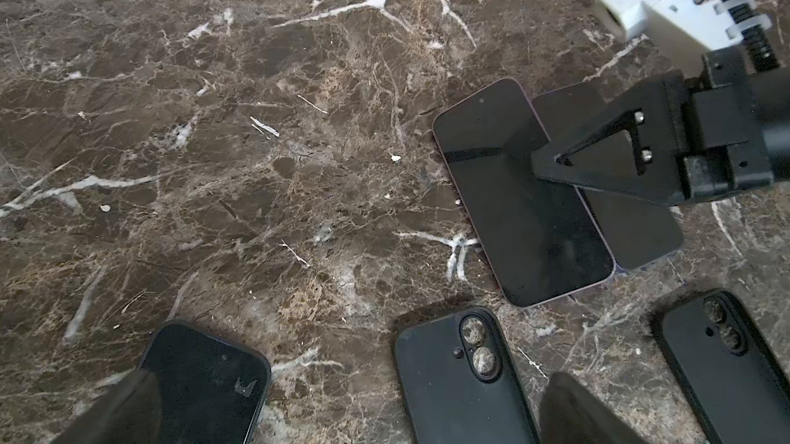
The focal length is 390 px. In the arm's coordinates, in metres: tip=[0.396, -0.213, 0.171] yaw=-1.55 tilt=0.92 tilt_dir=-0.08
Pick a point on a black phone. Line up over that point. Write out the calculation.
Black phone: pixel (763, 435)
Where the gripper would land: (311, 384)
Error right in the image ≈ 0.301 m
Error up in the image ≈ -0.033 m
Image right, in the arm's axes = (cos(yaw), sin(yaw)) = (cos(-1.55), sin(-1.55)) = (0.021, -1.000)
Image up, in the arm's axes = (-sin(yaw), cos(yaw)) = (1.000, 0.021)
Move = error right × image right + error up × image up = 0.301 × (0.021, -1.000) + (-0.033) × (1.000, 0.021) = (-0.027, -0.302) m
New position = tip + move = (0.396, -0.213) + (-0.027, -0.302) = (0.369, -0.515) m
Length of the move = √((-0.027)² + (-0.302)²) = 0.303 m
Lined up before the move (within 0.02 m)? 0.303 ≥ 0.02, so no
